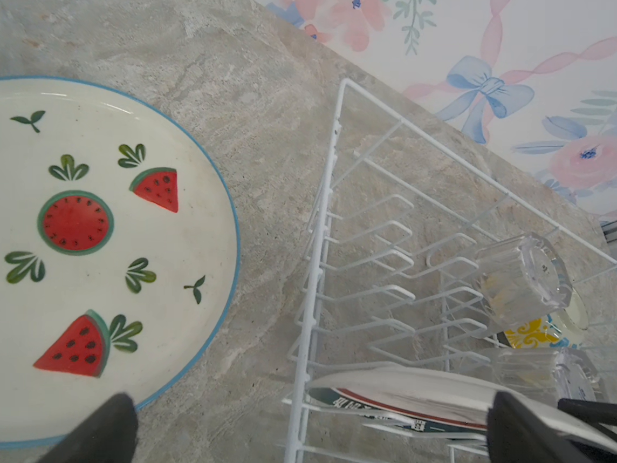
From the camera's viewpoint, the farther of the spot at pixel (x=376, y=304) and the melon plate located at (x=16, y=258) is the spot at pixel (x=376, y=304).
Looking at the spot at pixel (x=62, y=83) and the spot at pixel (x=217, y=117), the one further back is the spot at pixel (x=217, y=117).
The distance of the spot at pixel (x=303, y=126) from the melon plate located at (x=16, y=258) is about 27.4cm.
Seen from the camera, the spot at pixel (x=64, y=262) lies at a depth of 22.2cm.
For the spot at pixel (x=252, y=339) versus the spot at pixel (x=303, y=126), closer to the camera is the spot at pixel (x=252, y=339).
The photo places the spot at pixel (x=235, y=89) at a depth of 36.3cm.
The 3D distance between the spot at pixel (x=376, y=304) and the spot at pixel (x=62, y=83) comes to 30.9cm.
